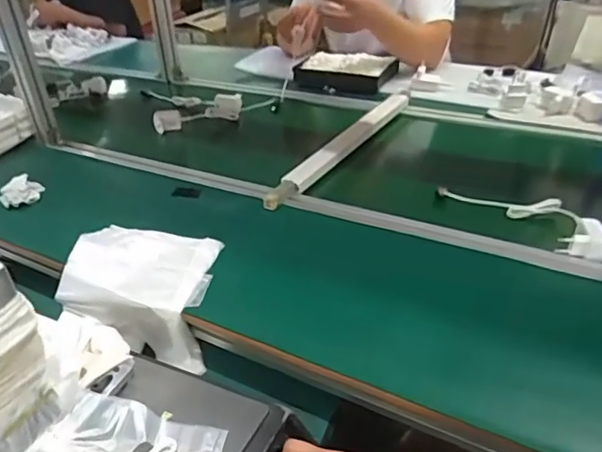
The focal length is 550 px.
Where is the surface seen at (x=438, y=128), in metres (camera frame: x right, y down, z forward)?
(0.276, -0.195, 1.202)

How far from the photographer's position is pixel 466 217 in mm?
908

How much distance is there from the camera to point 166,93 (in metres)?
1.46

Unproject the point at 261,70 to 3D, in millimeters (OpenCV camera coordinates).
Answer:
(-112, -412, 1537)

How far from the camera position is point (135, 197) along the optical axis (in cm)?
102.6

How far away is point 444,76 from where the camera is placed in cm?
136.8

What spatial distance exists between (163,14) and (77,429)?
1.14 m

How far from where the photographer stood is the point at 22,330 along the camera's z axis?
16.32 inches

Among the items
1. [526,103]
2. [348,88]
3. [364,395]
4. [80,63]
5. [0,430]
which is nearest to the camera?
[0,430]

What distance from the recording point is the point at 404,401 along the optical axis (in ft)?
1.96

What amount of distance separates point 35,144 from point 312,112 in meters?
0.64

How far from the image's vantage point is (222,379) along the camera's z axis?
73.4cm

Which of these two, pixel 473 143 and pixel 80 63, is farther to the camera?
pixel 80 63

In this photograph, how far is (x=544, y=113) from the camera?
1195mm

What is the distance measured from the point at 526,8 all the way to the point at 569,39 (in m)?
1.07

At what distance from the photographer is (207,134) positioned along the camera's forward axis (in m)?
1.27

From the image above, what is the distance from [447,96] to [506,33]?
1531mm

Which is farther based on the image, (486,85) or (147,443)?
(486,85)

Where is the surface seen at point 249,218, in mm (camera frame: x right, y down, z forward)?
(-87, -11, 918)

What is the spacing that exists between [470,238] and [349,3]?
0.65m

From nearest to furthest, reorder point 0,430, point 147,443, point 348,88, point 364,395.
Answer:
point 0,430, point 147,443, point 364,395, point 348,88

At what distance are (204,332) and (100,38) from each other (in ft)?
4.90

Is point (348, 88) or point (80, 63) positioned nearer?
point (348, 88)
